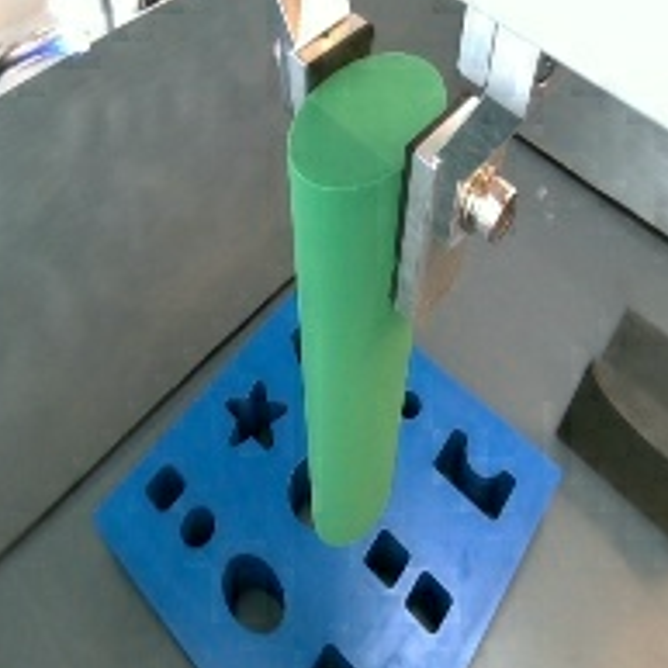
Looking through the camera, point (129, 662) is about 36.3 cm away.
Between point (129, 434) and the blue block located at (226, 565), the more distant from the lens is point (129, 434).
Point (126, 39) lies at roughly 42.6 cm from the camera.
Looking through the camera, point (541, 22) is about 7.5 cm away.
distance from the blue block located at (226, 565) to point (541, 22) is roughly 32.1 cm
